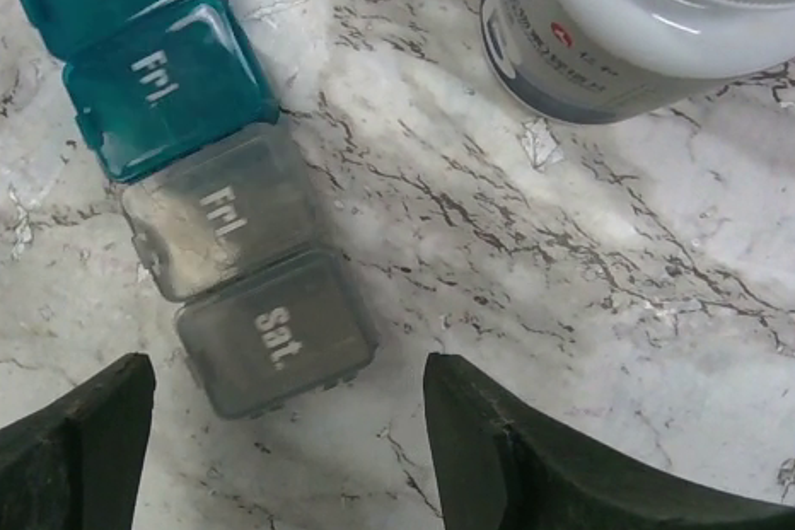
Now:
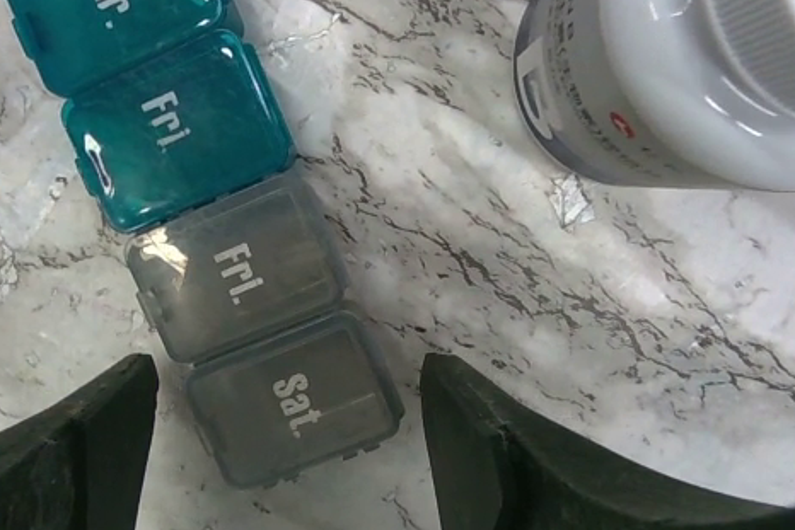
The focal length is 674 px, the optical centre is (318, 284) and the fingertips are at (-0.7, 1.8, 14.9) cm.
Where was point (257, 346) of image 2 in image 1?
[243, 283]
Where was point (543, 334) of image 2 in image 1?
[521, 270]
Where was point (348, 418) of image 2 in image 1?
[327, 348]
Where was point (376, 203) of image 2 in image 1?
[360, 152]
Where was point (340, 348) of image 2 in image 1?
[318, 282]
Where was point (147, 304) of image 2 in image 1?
[141, 247]
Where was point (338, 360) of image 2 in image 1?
[316, 293]
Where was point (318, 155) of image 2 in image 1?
[305, 110]
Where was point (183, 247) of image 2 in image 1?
[172, 194]
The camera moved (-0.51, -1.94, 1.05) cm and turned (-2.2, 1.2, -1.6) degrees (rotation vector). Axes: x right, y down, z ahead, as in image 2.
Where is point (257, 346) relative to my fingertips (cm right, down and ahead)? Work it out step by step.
Match in image 1: (243, 283)
Lens distortion: small
With the camera's turn undone = (243, 283) rotated by (2.2, -1.2, 1.6) degrees = (229, 255)
Parallax in y = 255 - 346 = -91 px
Pixels from centre = 255 - 284 = -29 px
Depth = (focal length * move down - pixels from centre * move ahead) / parallax = (674 * (-1.94) - (-29) * 1.05) / (-91) = (-1307.56 - (-30.45)) / (-91) = -1277.11 / (-91) = 14.0 cm
Right of the camera = (x - centre x) * depth / focal length = (257 - 318) * 14.0 / 674 = -1.3 cm
Down from the camera = (y - centre y) * depth / focal length = (346 - 284) * 14.0 / 674 = 1.3 cm
Offset = (right, down, depth) - fingertips = (-1.3, 1.3, 14.0) - (-0.7, 1.8, 14.9) = (-0.6, -0.5, -0.9) cm
If I closed now, would that point be between the fingertips? yes
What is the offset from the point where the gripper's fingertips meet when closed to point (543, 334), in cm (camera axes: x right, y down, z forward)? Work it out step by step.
Match in image 1: (521, 270)
Lens distortion: small
With the camera's turn undone = (521, 270) rotated by (2.2, -1.2, 1.6) degrees = (507, 250)
Parallax in y = 250 - 334 = -84 px
Pixels from centre = 250 - 284 = -34 px
Depth = (focal length * move down - pixels from centre * move ahead) / parallax = (674 * (-1.94) - (-34) * 1.05) / (-84) = (-1307.56 - (-35.7)) / (-84) = -1271.86 / (-84) = 15.1 cm
Right of the camera = (x - centre x) * depth / focal length = (543 - 318) * 15.1 / 674 = 5.0 cm
Down from the camera = (y - centre y) * depth / focal length = (334 - 284) * 15.1 / 674 = 1.1 cm
Offset = (right, down, depth) - fingertips = (5.0, 1.1, 15.1) - (-0.7, 1.8, 14.9) = (5.7, -0.7, 0.2) cm
If I closed now, would that point be between the fingertips? no
